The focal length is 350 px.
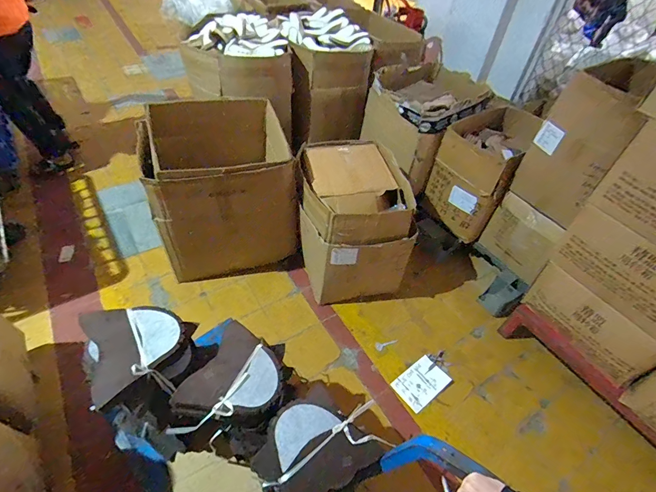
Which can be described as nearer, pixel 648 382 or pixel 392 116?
pixel 648 382

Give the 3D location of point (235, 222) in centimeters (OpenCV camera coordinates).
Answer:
(-37.7, -9.4, 144.7)

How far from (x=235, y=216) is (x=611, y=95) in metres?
1.392

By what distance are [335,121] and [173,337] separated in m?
1.603

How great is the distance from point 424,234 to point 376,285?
512mm

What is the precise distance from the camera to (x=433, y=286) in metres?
1.844

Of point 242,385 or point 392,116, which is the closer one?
point 242,385

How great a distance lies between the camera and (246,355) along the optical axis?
37.58 inches

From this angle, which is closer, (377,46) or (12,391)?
(12,391)

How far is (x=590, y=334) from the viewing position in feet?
4.123

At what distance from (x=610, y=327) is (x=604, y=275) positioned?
7.69 inches

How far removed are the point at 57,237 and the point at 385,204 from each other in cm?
156.2

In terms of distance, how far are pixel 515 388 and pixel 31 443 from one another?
166.4cm

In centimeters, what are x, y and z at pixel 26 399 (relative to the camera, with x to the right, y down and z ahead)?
(-91.8, 46.9, 108.8)

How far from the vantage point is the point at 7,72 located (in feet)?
5.577

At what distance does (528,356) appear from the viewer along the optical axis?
1.468m

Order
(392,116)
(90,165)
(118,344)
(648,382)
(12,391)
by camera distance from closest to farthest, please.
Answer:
1. (118,344)
2. (12,391)
3. (648,382)
4. (392,116)
5. (90,165)

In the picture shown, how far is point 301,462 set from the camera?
2.660ft

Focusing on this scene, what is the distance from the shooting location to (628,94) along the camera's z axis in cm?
112.9

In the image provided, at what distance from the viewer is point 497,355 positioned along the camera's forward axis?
1.504m

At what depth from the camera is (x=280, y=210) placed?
1.447 meters

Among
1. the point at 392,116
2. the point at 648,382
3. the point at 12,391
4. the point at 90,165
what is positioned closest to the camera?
the point at 12,391

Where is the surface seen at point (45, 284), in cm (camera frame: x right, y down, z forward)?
(-120.4, 16.5, 152.5)
